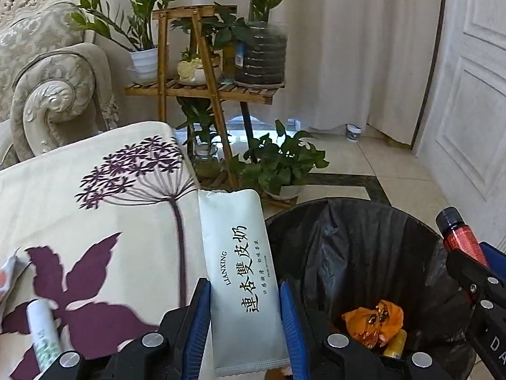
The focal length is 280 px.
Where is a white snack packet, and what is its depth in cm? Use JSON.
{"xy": [247, 332], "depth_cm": 10.8}
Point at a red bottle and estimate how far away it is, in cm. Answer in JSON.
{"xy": [456, 234], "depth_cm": 14.6}
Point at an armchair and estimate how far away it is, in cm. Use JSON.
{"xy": [25, 88], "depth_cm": 58.9}
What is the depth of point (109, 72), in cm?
112.9
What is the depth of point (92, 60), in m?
0.771
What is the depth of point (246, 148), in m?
1.189
